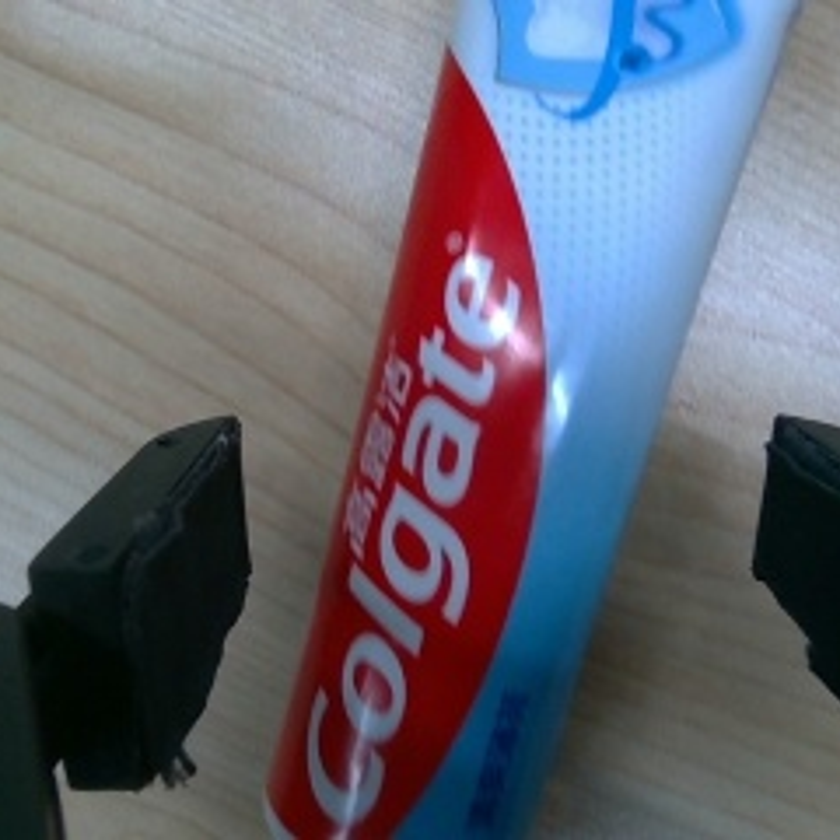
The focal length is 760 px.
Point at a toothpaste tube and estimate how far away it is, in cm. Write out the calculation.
Position in the image: (600, 96)
Endpoints: (371, 374), (645, 447)
Span in the image = √((645 - 371)² + (447 - 374)²) = 284 px
Real span ≈ 3.7 cm
Distance from the camera = focal length × real span / span in the image = 760 × 3.7 / 284 = 9.9 cm
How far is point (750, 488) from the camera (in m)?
0.122
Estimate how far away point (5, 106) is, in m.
0.130
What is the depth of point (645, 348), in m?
0.096
